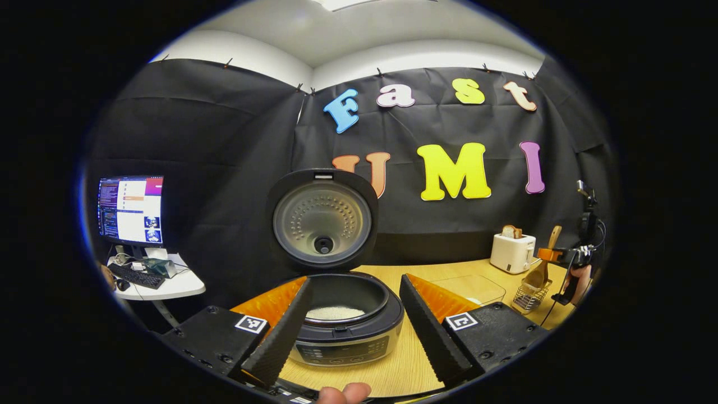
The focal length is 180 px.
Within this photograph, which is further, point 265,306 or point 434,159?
point 434,159

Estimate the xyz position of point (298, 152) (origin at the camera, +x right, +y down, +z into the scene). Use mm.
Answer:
(-353, -343, 980)

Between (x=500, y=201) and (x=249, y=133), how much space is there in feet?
4.124

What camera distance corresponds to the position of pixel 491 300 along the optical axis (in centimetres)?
31.2

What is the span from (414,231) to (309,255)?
518mm

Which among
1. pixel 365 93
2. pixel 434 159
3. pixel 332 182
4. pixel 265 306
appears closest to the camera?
pixel 265 306

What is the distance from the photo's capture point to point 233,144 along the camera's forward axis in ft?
2.254

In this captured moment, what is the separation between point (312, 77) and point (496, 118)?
65.88 inches

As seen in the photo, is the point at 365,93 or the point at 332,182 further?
the point at 365,93

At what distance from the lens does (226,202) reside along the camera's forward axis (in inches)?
27.52

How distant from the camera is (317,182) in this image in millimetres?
287

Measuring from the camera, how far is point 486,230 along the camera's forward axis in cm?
61.0

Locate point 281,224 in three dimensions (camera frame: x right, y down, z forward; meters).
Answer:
(-0.142, 0.044, 0.310)

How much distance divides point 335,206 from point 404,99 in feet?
2.662

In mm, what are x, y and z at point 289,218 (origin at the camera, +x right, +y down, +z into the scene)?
(-126, 32, 314)

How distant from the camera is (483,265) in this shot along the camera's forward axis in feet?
1.926

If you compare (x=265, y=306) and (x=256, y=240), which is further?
(x=256, y=240)

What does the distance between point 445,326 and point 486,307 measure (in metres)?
0.027

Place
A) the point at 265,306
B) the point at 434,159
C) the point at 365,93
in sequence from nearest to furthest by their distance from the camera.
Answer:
the point at 265,306
the point at 434,159
the point at 365,93

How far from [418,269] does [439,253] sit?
0.127 m

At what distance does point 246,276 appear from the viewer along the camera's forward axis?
2.432 feet

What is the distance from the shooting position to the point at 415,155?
2.431 ft

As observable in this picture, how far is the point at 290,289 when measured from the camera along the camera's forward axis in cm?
11.8
